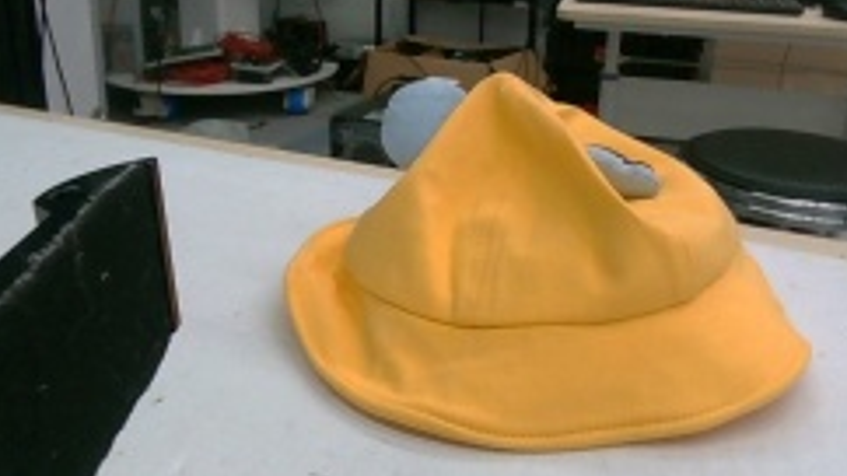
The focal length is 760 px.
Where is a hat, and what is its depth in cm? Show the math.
Pixel: (540, 271)
Opposite edges: (407, 167), (663, 440)
Size in pixels = √((663 − 407)² + (440 − 167)²) = 374 px
Physical size ≈ 14.4 cm
Depth = focal length × physical size ÷ size in pixels = 760 × 14.4 ÷ 374 = 29.3 cm
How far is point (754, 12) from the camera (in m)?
1.461
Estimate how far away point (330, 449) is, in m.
0.259
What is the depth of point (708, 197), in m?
0.334
